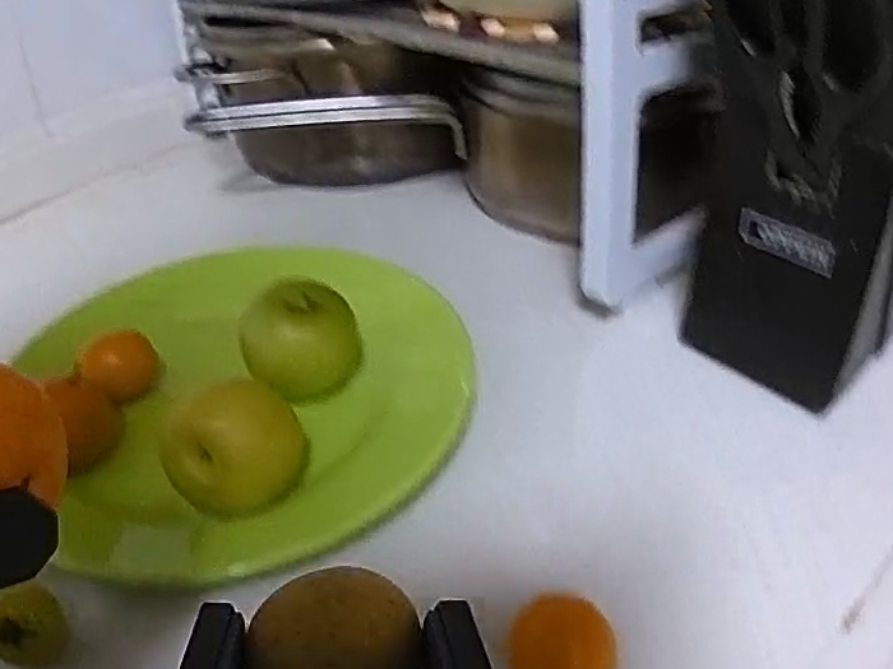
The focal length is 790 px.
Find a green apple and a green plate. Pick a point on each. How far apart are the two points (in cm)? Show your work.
Green apple: at (296, 338), depth ~ 31.0 cm
Green plate: at (382, 436), depth ~ 30.1 cm
Offset in the image plane ~ 5.1 cm
Depth offset = 31.0 - 30.1 = 0.9 cm
Total distance = sqrt(offset in the image plane**2 + depth offset**2) = sqrt(5.1**2 + 0.9**2) = 5.2 cm
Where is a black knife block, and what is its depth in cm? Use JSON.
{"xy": [806, 275], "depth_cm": 27.1}
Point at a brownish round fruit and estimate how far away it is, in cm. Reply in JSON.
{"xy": [332, 649], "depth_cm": 11.0}
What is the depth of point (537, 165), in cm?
39.6
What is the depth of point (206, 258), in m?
0.42
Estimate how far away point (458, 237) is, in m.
0.44
